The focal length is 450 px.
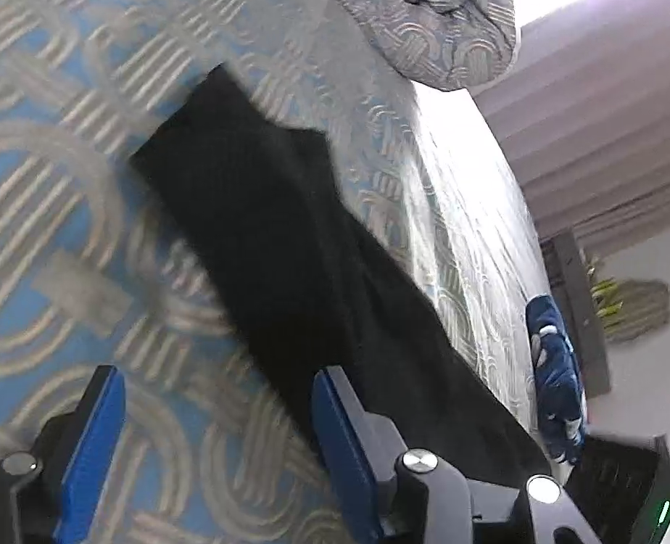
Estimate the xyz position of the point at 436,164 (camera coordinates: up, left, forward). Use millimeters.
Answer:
(130, -130, 533)

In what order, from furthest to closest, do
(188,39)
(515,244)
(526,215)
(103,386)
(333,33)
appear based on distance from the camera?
(526,215) → (515,244) → (333,33) → (188,39) → (103,386)

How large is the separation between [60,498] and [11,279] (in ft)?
0.228

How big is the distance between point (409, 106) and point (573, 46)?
189.3 centimetres

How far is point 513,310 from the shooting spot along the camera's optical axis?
0.640 metres

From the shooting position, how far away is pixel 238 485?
0.151 m

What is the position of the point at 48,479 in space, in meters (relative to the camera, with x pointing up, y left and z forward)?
(-0.039, 0.050, 0.063)

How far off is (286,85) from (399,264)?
14.0 cm

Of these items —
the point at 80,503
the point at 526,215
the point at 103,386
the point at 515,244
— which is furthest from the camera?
the point at 526,215

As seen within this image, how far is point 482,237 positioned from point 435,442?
0.381 meters

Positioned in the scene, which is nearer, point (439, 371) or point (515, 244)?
point (439, 371)

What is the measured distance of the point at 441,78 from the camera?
0.559 metres

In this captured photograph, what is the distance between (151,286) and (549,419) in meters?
0.624

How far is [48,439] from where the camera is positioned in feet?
0.246

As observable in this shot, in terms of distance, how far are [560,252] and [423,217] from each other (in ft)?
8.248

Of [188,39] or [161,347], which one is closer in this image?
[161,347]

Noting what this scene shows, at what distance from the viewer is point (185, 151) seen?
0.535 ft

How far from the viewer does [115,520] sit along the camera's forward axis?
10.4cm

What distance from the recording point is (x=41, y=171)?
0.116 meters

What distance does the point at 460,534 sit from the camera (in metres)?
0.064

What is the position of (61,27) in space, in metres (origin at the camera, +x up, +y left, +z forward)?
(0.102, 0.105, 0.136)

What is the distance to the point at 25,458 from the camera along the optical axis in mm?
64

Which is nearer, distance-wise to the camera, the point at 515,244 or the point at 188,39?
the point at 188,39
